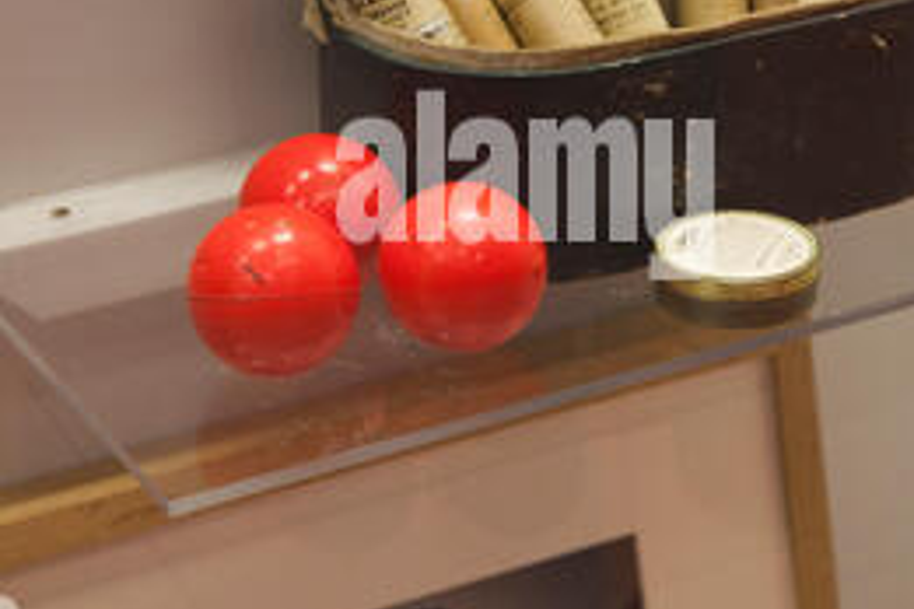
Question: If you stretched a string from the black vintage case at (740, 78) straight to the red rubber ball at (274, 288), how long would it be (millimeters)?
Answer: 159 mm

Question: open gripper how much for the red rubber ball at (274, 288) (millimeters)?
Answer: 51 mm

Question: For this image, determine the depth of the red rubber ball at (274, 288). Answer in millimeters.
Answer: 836 mm

Question: What's the depth of the tin lid at (737, 257) in this frame (millimeters)?
Answer: 876 mm

